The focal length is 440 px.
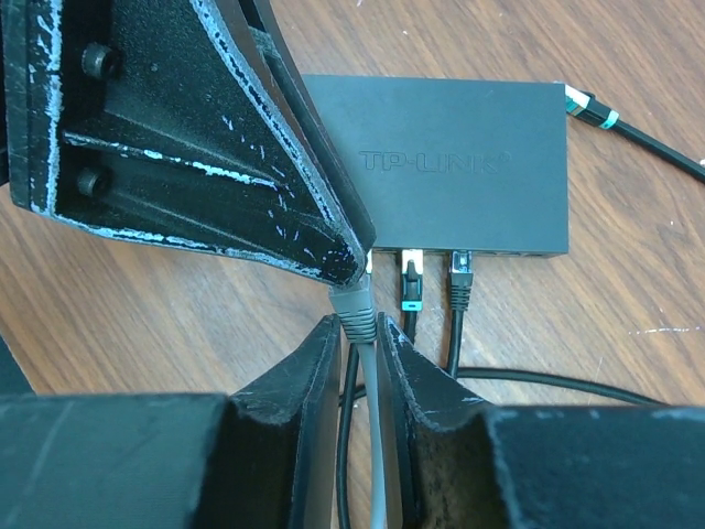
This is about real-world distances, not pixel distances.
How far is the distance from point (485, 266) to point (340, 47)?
0.17 m

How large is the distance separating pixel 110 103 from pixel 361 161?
159 mm

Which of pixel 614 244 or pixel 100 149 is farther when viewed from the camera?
pixel 614 244

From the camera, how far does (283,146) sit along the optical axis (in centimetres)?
10.1

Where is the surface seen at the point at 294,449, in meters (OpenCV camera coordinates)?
(-0.011, 0.030, 0.072)

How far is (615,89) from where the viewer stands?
0.900 ft

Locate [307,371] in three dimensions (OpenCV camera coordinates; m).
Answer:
(-0.012, 0.023, 0.097)

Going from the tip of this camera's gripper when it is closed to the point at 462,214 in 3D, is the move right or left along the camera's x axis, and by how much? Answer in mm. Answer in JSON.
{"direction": "right", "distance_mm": 57}

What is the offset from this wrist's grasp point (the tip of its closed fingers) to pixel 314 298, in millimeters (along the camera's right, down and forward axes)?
(-27, -2, 111)

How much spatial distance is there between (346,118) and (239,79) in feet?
0.53

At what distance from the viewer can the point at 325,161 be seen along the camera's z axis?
0.12 meters

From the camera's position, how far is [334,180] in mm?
127

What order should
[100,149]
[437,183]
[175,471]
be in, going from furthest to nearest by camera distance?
[437,183]
[100,149]
[175,471]

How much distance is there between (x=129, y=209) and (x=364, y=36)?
221 mm

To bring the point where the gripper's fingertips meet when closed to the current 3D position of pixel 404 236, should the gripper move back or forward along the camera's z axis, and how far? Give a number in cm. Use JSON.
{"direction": "forward", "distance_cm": 9.1}

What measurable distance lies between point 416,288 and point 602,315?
0.385 feet

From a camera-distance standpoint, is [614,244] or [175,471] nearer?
[175,471]

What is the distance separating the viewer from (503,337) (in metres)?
0.26

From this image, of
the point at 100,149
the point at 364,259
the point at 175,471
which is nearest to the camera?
the point at 175,471

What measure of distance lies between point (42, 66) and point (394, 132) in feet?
0.61

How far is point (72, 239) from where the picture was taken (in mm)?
263

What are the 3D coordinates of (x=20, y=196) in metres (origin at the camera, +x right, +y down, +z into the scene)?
(-0.076, -0.017, 0.095)

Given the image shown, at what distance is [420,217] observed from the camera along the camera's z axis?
241 mm

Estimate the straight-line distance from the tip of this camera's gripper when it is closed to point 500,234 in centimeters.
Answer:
12.7

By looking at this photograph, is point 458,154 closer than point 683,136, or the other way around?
point 458,154

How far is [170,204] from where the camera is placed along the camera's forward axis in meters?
0.11

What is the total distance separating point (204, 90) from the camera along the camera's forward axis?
0.308ft
